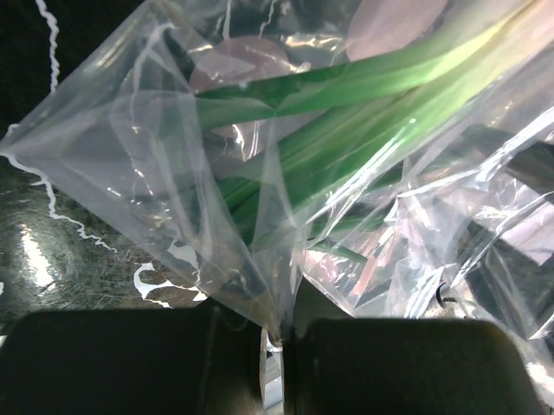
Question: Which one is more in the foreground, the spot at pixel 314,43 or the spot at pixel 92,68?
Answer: Closer: the spot at pixel 92,68

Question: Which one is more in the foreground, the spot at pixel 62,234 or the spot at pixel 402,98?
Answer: Closer: the spot at pixel 62,234

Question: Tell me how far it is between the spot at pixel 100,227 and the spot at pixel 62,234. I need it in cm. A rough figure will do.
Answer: About 1 cm, straight-line.

